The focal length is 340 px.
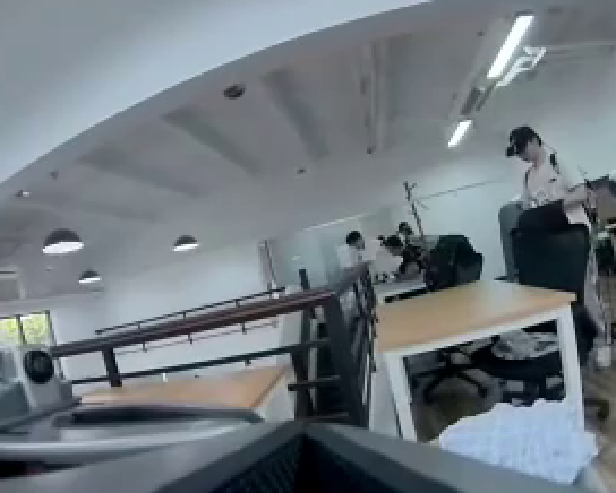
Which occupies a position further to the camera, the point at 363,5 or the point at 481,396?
the point at 481,396

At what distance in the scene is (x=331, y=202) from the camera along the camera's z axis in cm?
576.0

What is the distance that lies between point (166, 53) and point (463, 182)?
507.9cm

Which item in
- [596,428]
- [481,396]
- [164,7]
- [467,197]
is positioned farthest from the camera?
[467,197]

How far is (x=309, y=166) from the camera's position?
5.847m

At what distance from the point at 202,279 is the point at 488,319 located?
5.586 m

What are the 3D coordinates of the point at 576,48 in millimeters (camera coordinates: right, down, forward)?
(2765, -2109, 2735)

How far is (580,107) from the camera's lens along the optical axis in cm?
340.0

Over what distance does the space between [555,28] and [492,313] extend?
3.476 meters

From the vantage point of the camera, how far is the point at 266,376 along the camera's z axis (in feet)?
3.806

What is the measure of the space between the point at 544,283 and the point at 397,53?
3021 mm

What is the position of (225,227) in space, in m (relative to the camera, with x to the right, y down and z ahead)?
(-1.486, -0.350, 6.075)

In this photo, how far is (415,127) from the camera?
18.018 ft

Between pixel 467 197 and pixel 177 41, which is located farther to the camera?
pixel 467 197

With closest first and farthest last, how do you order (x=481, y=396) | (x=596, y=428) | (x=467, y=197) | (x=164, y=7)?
(x=596, y=428), (x=164, y=7), (x=481, y=396), (x=467, y=197)

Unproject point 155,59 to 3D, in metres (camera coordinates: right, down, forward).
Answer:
(-0.734, -0.899, 1.470)

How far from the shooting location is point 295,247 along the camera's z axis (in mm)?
5799

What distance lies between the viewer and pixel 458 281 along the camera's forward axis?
246.3cm

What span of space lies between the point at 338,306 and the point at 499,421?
1026 mm

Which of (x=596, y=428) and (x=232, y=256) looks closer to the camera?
(x=596, y=428)

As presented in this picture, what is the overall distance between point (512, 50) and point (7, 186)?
4163 mm

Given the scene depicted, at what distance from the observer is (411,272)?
3.603 m

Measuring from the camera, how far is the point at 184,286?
6140 millimetres
